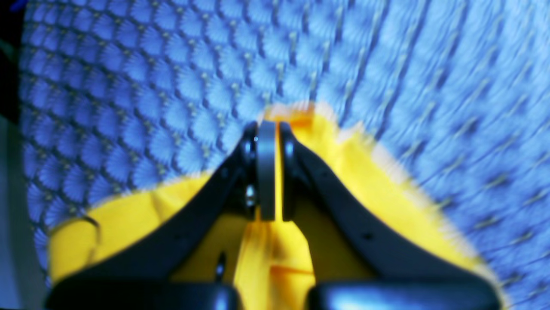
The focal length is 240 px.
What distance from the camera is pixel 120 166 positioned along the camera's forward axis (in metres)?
0.192

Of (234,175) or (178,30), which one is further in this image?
(178,30)

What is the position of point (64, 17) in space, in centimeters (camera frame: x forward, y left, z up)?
(23.6, 21.5, 14.1)

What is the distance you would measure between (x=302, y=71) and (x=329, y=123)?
0.047m

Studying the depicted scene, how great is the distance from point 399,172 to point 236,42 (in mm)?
162

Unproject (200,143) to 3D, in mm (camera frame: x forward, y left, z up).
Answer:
(187, 60, 10)

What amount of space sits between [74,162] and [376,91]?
24.9 centimetres

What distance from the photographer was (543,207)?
0.471 feet

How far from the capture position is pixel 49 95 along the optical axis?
21.8 centimetres

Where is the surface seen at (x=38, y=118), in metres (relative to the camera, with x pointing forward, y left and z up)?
(0.213, 0.218, 0.034)

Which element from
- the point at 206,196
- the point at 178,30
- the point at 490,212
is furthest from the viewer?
the point at 178,30

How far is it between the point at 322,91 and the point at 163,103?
0.431 feet

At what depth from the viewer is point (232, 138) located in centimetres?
18.3

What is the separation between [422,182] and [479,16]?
0.129m

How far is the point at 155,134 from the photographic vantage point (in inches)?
7.62

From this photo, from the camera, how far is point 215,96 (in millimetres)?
192

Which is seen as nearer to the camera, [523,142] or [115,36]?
[523,142]

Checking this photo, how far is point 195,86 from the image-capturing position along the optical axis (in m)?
0.196

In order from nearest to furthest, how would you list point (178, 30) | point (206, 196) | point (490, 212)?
point (206, 196) → point (490, 212) → point (178, 30)

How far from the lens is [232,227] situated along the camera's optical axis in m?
0.080

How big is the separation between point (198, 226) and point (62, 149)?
8.57 inches

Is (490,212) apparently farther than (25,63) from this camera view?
No

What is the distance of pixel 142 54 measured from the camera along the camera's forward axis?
213 millimetres
